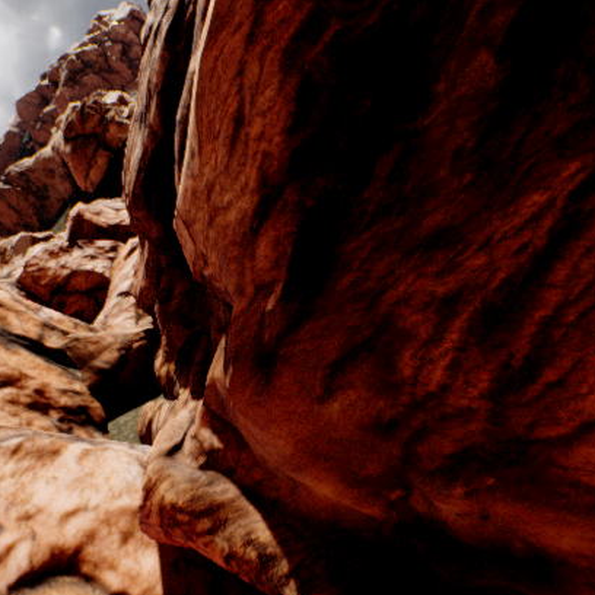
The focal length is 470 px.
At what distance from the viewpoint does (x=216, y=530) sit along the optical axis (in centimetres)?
744

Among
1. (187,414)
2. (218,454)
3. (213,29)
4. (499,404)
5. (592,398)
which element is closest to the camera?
(592,398)

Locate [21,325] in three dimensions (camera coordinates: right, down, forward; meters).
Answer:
(-12.19, 1.25, 19.49)

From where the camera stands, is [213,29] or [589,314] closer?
[589,314]

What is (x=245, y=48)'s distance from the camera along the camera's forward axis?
5.26 m

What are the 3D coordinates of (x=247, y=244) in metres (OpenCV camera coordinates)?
(-0.67, -0.66, 6.13)

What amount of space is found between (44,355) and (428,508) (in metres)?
18.5

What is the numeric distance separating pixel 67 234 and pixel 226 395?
112 ft

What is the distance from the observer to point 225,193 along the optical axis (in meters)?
6.12

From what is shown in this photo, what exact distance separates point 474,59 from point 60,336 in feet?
68.6

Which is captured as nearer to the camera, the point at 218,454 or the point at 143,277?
the point at 218,454

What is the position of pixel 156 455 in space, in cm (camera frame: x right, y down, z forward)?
(-283, 318, 881)

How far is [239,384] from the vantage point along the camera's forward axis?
6553 millimetres

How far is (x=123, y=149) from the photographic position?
6654 cm

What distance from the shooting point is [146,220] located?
12.7m

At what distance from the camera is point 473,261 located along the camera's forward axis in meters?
4.57

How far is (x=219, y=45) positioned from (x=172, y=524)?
7.38 m

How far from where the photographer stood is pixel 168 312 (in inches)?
636

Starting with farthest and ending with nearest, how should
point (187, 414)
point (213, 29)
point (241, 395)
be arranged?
point (187, 414) > point (241, 395) > point (213, 29)

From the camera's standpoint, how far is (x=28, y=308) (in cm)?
2152

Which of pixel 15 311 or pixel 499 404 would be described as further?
pixel 15 311

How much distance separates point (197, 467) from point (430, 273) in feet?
19.7

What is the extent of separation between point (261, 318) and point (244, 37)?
10.5ft
